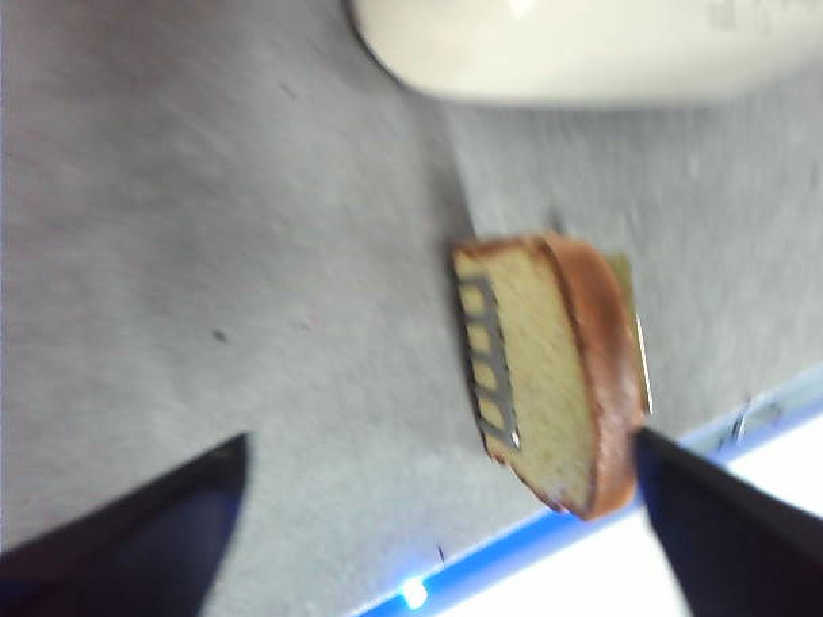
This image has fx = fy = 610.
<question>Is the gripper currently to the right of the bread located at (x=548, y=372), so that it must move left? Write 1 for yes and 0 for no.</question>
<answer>0</answer>
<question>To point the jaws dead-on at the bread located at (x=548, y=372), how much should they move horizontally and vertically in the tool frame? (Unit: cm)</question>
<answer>right: 4.1, then down: 3.0</answer>
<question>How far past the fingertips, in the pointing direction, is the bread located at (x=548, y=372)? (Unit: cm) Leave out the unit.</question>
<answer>10.3</answer>
